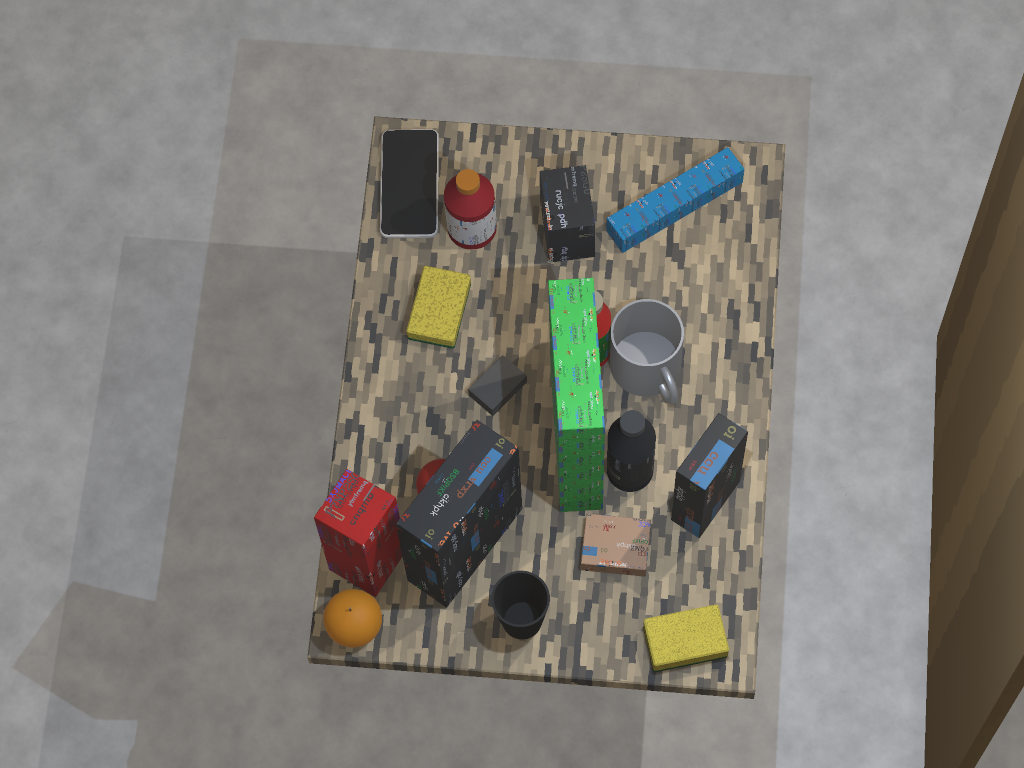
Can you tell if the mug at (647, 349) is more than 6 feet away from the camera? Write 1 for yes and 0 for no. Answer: 1
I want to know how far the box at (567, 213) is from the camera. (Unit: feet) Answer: about 11 feet
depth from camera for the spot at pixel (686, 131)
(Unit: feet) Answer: about 13 feet
